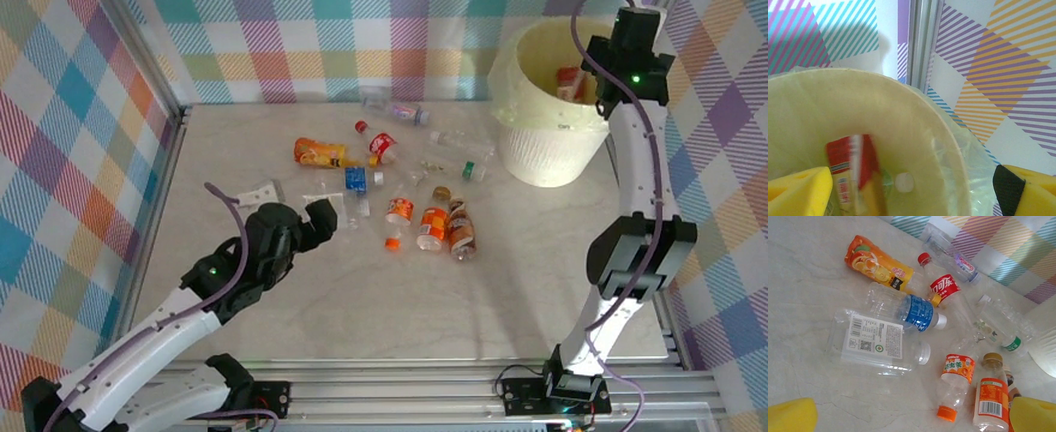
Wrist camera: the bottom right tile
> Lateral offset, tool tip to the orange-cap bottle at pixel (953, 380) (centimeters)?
7.1 cm right
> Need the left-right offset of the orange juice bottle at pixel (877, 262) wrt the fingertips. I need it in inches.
2.5 in left
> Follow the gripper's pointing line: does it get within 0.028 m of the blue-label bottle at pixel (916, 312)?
no
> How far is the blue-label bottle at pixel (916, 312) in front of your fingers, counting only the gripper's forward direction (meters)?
0.254 m
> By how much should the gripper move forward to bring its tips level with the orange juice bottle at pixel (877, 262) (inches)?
12.2 in
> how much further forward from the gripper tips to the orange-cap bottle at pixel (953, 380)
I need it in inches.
7.6 in
